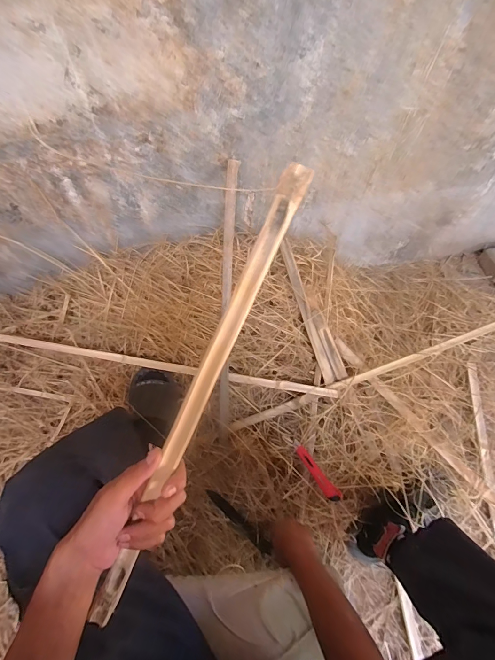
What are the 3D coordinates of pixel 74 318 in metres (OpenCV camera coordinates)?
(-0.483, -0.033, 0.921)

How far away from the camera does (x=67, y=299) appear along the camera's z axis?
0.908 m

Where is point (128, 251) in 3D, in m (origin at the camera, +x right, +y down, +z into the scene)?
(-0.328, -0.215, 0.913)

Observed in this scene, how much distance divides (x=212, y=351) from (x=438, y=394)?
2.694 feet

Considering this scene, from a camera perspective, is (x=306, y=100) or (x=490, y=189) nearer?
(x=306, y=100)

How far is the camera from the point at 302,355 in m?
0.896

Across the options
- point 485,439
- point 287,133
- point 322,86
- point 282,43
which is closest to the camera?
point 282,43

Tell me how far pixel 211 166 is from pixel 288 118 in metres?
0.188

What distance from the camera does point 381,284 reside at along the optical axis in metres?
1.138

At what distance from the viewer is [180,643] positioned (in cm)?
44.9

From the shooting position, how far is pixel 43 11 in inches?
19.30

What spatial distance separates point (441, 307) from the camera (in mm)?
1104

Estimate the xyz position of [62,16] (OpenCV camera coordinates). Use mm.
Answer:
(-281, -475, 500)

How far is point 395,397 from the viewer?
2.938 feet

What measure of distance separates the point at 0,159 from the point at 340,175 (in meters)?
0.747

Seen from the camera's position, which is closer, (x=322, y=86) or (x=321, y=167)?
(x=322, y=86)

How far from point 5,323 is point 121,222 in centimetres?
46.1

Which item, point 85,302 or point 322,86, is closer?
point 322,86

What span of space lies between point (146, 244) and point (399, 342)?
769 millimetres

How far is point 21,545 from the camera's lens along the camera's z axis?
360 mm

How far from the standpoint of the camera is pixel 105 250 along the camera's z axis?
2.989ft

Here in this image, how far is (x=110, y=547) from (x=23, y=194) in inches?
29.29

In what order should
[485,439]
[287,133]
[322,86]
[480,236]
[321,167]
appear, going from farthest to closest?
[480,236] → [485,439] → [321,167] → [287,133] → [322,86]
